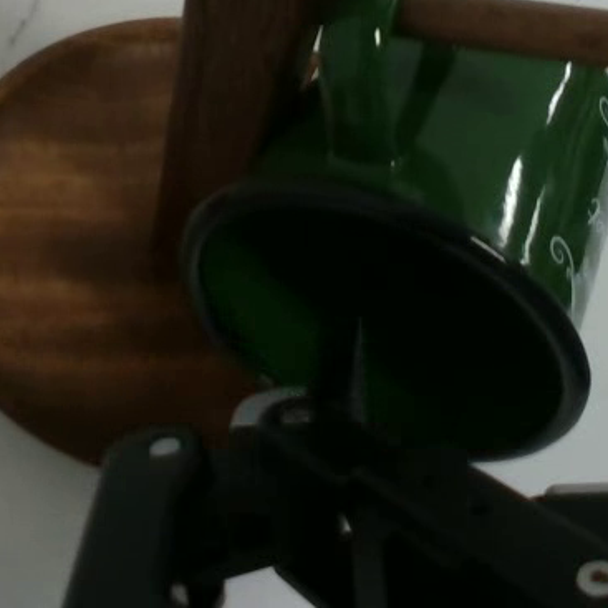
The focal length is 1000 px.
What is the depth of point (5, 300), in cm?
26.0
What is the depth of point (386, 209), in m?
0.173
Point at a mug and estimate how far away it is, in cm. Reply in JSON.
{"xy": [419, 219], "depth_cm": 17.3}
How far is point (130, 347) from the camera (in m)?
0.265
